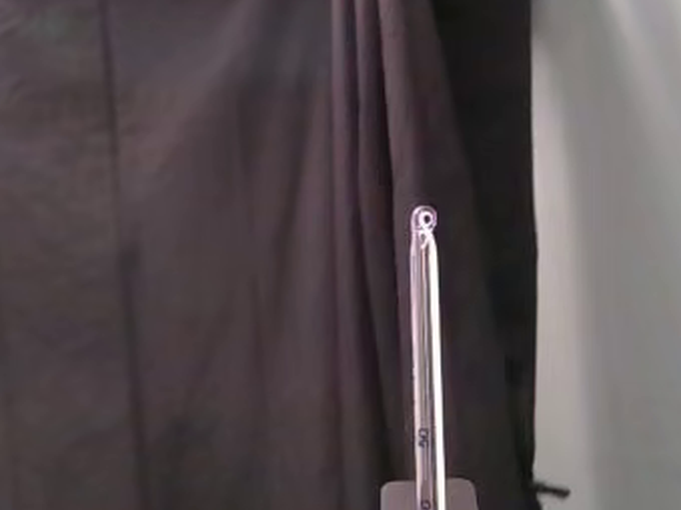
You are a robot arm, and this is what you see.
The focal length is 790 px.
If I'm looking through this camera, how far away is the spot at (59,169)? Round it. 1.2 m
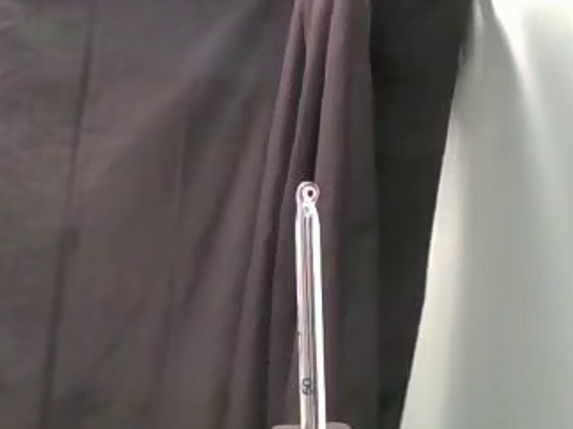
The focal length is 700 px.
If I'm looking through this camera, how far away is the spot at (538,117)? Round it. 1.1 m
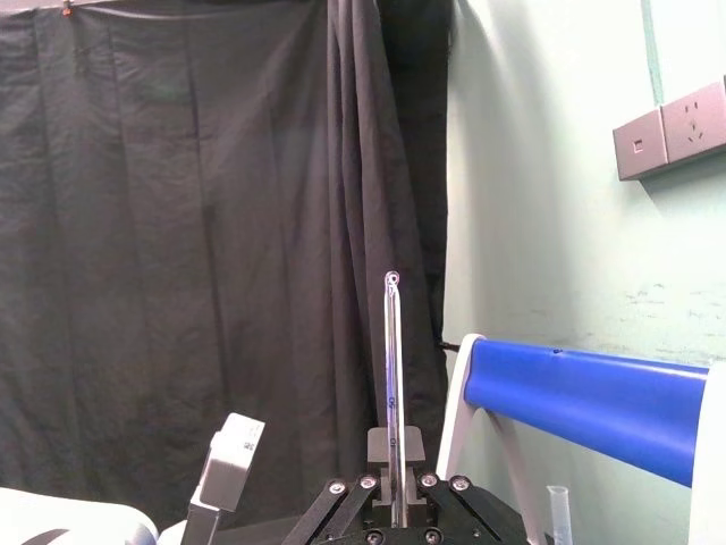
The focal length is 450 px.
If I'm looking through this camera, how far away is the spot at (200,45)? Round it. 1.2 m
